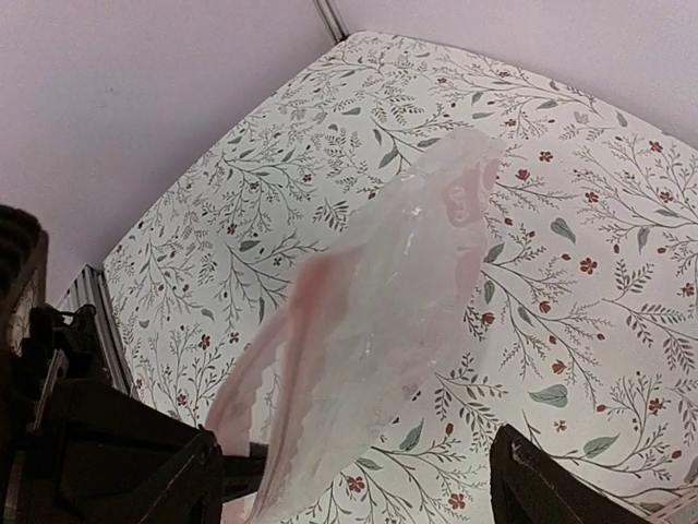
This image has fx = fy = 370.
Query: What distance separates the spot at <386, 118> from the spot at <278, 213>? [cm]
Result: They're about 20 cm apart.
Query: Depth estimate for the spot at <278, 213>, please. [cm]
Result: 48 cm or so.
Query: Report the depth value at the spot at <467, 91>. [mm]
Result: The camera is 466 mm from the spot at <467, 91>.
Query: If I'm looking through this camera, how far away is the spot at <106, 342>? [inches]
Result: Maybe 19 in.
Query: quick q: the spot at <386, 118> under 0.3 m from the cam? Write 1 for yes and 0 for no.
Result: 0
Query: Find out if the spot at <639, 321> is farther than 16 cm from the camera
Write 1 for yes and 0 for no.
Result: 1
